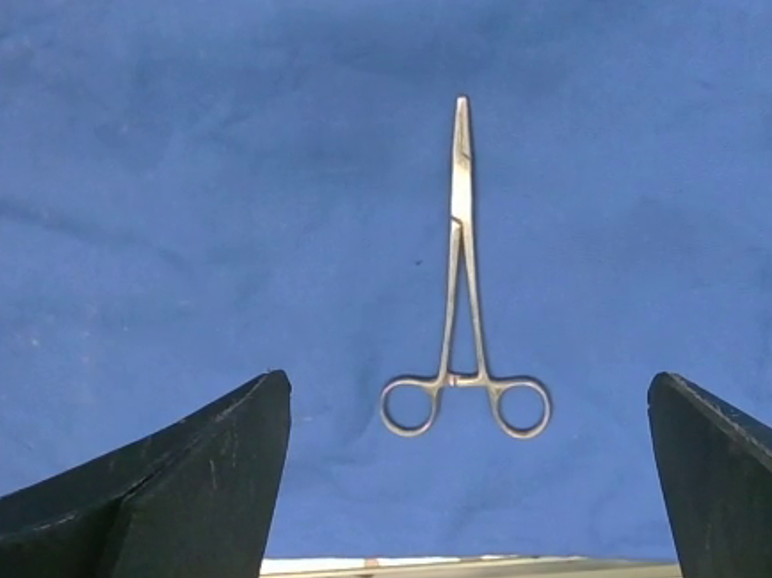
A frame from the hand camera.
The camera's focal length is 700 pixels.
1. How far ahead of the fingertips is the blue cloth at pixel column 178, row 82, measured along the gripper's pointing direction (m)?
~0.124 m
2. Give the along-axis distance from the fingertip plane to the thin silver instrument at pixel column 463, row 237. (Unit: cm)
~10.3 cm
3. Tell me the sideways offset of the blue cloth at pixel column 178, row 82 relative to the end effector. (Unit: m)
0.098 m to the left
